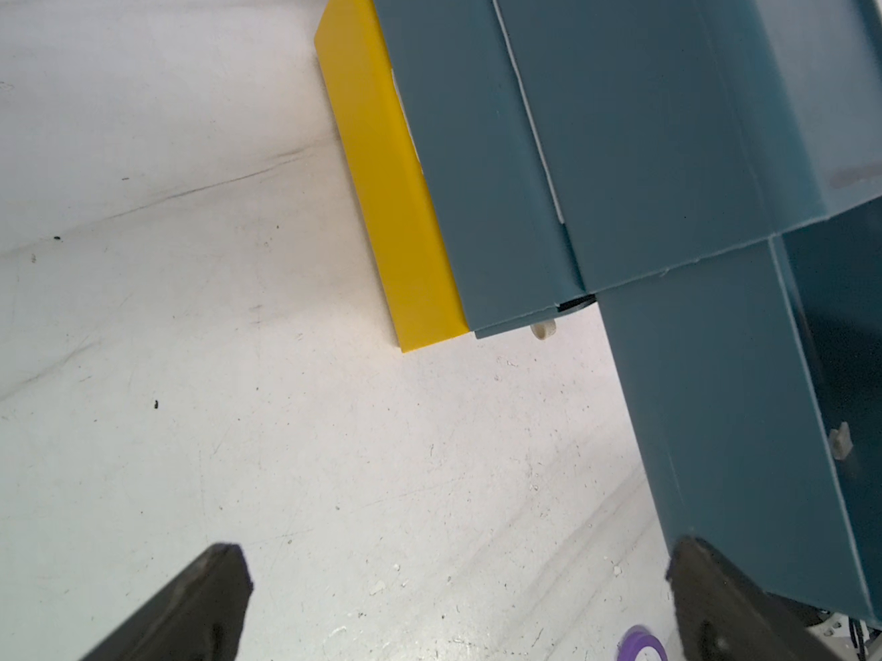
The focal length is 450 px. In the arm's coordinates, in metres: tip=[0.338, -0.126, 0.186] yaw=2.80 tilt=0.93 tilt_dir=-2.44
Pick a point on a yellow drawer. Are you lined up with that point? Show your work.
Yellow drawer: at (392, 176)
Where the gripper would land if it went straight down: (254, 493)
Error right in the image ≈ 0.041 m
Error up in the image ≈ 0.154 m
Image right, in the arm's axes = (cos(yaw), sin(yaw)) = (cos(2.80), sin(2.80)) = (-0.942, 0.335)
Image up, in the arm's axes = (-sin(yaw), cos(yaw)) = (-0.335, -0.942)
Move = error right * image right + error up * image up = 0.041 * (-0.942, 0.335) + 0.154 * (-0.335, -0.942) = (-0.090, -0.131) m
Target = tip + move = (0.338, -0.126) + (-0.090, -0.131) = (0.248, -0.257) m
Length of the move = sqrt((-0.090)^2 + (-0.131)^2) = 0.159 m
Lined up (within 0.02 m)? 0.159 >= 0.02, so no
